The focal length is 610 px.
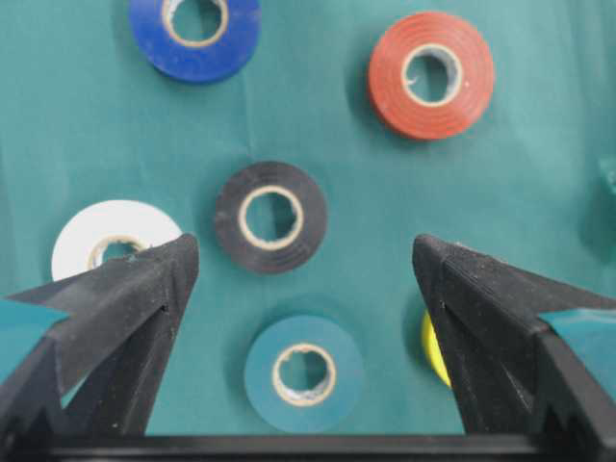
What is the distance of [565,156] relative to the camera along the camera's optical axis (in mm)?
394

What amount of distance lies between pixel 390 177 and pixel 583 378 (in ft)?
1.00

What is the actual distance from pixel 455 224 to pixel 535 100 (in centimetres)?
9.5

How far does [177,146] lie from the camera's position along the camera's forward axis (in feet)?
1.24

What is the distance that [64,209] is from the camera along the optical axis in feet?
1.23

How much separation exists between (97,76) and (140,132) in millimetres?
42

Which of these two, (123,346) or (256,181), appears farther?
(256,181)

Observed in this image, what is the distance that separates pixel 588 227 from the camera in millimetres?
396

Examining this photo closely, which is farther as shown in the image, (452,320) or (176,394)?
(176,394)

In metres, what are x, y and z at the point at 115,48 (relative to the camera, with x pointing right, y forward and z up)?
(-0.113, 0.373, 0.108)

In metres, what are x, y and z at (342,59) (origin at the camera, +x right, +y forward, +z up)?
(0.026, 0.383, 0.104)

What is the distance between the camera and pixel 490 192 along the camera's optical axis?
0.39 m

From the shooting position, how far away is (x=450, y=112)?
370 mm

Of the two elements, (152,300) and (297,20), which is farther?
(297,20)

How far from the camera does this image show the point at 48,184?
373 mm

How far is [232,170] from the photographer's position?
381 millimetres

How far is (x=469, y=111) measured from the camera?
37.0cm

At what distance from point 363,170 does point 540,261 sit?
0.424ft

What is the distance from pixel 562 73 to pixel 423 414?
9.31 inches

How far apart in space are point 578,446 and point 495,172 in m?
0.33

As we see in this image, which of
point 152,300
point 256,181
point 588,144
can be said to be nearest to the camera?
point 152,300

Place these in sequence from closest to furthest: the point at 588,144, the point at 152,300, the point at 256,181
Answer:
1. the point at 152,300
2. the point at 256,181
3. the point at 588,144

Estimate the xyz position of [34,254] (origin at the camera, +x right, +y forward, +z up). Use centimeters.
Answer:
(-16.3, 37.4, -1.7)
